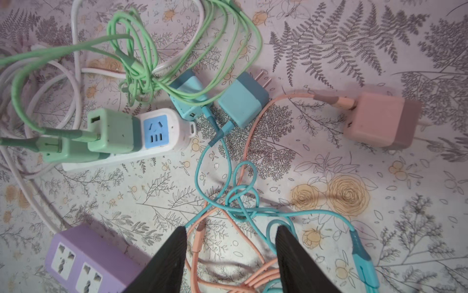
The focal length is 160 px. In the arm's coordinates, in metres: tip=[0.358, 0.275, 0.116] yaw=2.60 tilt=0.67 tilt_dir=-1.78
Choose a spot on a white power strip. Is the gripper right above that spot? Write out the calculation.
White power strip: at (174, 129)
Where the gripper would land: (252, 207)
Error right in the image ≈ -0.089 m
Error up in the image ≈ 0.082 m
Image right, in the arm's axes = (cos(yaw), sin(yaw)) = (cos(2.60), sin(2.60)) = (-0.857, 0.516)
Image up, in the arm's axes = (-sin(yaw), cos(yaw)) = (-0.516, -0.857)
Move = error right × image right + error up × image up = -0.089 × (-0.857, 0.516) + 0.082 × (-0.516, -0.857) = (0.034, -0.116) m
Target = tip + move = (0.358, 0.275) + (0.034, -0.116) = (0.392, 0.159) m
Distance to move = √(0.034² + (-0.116)²) = 0.121 m
Lined up (within 0.02 m)? 0.121 ≥ 0.02, so no
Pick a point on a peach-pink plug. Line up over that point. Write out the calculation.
Peach-pink plug: at (377, 119)
Where the gripper would land: (252, 207)
Error right in the image ≈ 0.118 m
Error up in the image ≈ 0.081 m
Image right, in the arm's axes = (cos(yaw), sin(yaw)) = (cos(2.60), sin(2.60)) = (-0.857, 0.516)
Image up, in the arm's axes = (-sin(yaw), cos(yaw)) = (-0.516, -0.857)
Move = error right × image right + error up × image up = 0.118 × (-0.857, 0.516) + 0.081 × (-0.516, -0.857) = (-0.143, -0.009) m
Target = tip + move = (0.358, 0.275) + (-0.143, -0.009) = (0.215, 0.266) m
Distance to move = √((-0.143)² + (-0.009)²) = 0.143 m
Lined up before moving (within 0.02 m)? 0.143 ≥ 0.02, so no
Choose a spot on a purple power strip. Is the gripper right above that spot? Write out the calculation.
Purple power strip: at (93, 256)
Where the gripper would land: (252, 207)
Error right in the image ≈ -0.200 m
Error up in the image ≈ -0.064 m
Image right, in the arm's axes = (cos(yaw), sin(yaw)) = (cos(2.60), sin(2.60)) = (-0.857, 0.516)
Image up, in the arm's axes = (-sin(yaw), cos(yaw)) = (-0.516, -0.857)
Move = error right × image right + error up × image up = -0.200 × (-0.857, 0.516) + (-0.064) × (-0.516, -0.857) = (0.204, -0.048) m
Target = tip + move = (0.358, 0.275) + (0.204, -0.048) = (0.562, 0.227) m
Distance to move = √(0.204² + (-0.048)²) = 0.210 m
Lined up (within 0.02 m)? 0.210 ≥ 0.02, so no
